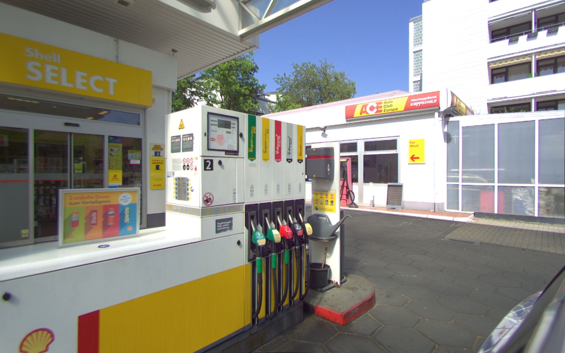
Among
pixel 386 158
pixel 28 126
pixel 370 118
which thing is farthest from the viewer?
pixel 386 158

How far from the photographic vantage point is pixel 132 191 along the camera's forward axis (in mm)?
1973

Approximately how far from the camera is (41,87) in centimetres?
537

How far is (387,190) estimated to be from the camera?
39.7 ft

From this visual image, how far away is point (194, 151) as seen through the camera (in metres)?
2.16

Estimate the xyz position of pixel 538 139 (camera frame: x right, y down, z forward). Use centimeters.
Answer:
(820, -103, 922)

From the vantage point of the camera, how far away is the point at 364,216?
10.0 meters

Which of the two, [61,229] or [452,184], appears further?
[452,184]

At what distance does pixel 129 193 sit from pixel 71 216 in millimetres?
5332

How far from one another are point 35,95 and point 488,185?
505 inches

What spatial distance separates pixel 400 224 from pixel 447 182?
144 inches

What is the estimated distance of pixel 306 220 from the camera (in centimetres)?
929

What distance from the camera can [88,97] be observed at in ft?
20.2

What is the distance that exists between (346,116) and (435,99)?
11.9 feet

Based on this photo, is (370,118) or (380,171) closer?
(370,118)

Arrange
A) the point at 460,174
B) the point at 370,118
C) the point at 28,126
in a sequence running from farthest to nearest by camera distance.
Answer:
the point at 370,118, the point at 460,174, the point at 28,126

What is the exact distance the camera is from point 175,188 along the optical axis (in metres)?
2.33

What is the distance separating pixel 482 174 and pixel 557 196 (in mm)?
1997

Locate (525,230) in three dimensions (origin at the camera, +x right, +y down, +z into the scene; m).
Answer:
(6.60, 1.48, 7.81)

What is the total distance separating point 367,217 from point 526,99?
56.9 ft

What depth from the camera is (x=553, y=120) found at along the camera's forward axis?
1052 cm

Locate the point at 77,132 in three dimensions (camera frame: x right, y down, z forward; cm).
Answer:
(-421, -81, 611)

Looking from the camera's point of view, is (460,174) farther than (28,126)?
Yes
